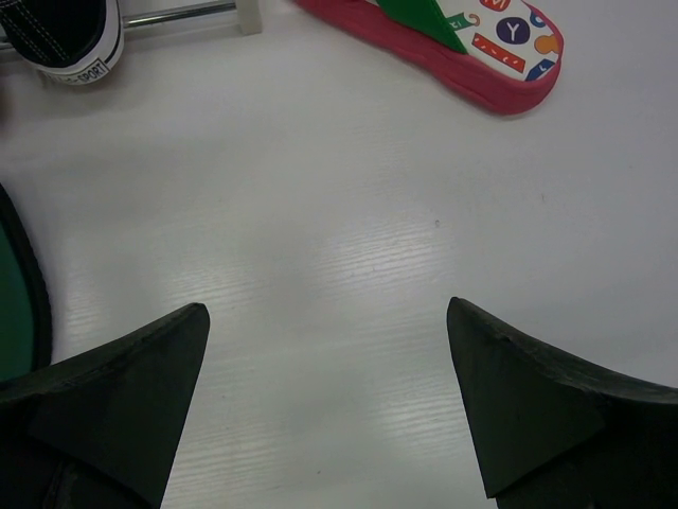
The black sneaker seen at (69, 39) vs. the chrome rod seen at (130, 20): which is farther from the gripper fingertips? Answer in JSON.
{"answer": "chrome rod"}

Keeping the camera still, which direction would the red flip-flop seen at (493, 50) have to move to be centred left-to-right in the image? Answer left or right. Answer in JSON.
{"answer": "left"}

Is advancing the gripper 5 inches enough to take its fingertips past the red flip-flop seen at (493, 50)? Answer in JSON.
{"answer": false}

